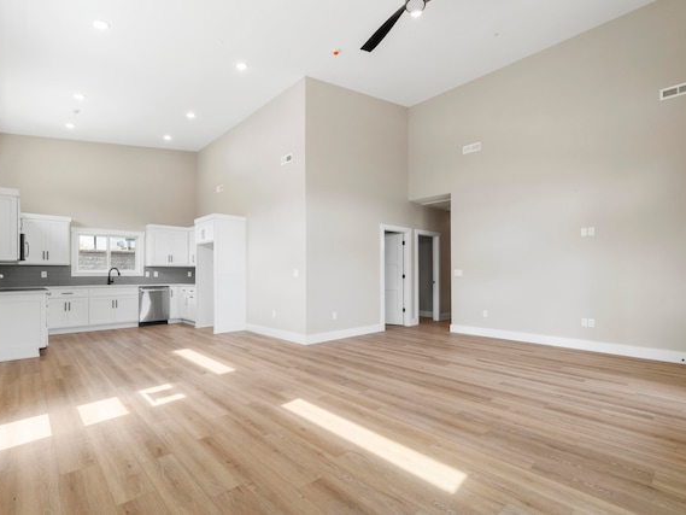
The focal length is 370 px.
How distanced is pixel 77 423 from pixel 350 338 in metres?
4.05

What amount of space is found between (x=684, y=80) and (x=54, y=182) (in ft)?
36.2

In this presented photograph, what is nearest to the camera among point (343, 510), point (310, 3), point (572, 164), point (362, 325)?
point (343, 510)

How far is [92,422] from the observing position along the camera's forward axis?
2.97 metres

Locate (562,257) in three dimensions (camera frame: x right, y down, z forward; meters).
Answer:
(3.23, 0.00, 5.45)

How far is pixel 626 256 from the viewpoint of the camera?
16.0 ft

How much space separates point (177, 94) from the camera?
653cm

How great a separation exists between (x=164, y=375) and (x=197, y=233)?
4134 millimetres

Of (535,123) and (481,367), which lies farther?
(535,123)

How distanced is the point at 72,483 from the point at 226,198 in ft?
22.5

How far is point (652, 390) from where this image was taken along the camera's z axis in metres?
3.51

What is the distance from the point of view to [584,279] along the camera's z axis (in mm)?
5220

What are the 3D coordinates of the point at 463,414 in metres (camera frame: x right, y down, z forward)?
(0.97, 1.27, 3.00)

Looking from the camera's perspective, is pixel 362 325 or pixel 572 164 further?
pixel 362 325

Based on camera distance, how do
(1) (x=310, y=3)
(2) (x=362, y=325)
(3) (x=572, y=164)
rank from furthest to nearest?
(2) (x=362, y=325), (3) (x=572, y=164), (1) (x=310, y=3)

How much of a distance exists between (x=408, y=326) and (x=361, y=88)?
182 inches

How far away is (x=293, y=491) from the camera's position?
2.00 metres

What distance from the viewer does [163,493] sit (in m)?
1.99

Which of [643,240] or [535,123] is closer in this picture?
[643,240]

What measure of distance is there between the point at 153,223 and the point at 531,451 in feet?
30.2

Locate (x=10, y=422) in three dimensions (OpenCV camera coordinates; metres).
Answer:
(-2.63, 1.31, 2.99)

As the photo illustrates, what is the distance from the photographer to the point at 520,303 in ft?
19.4

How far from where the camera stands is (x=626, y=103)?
4.91 metres
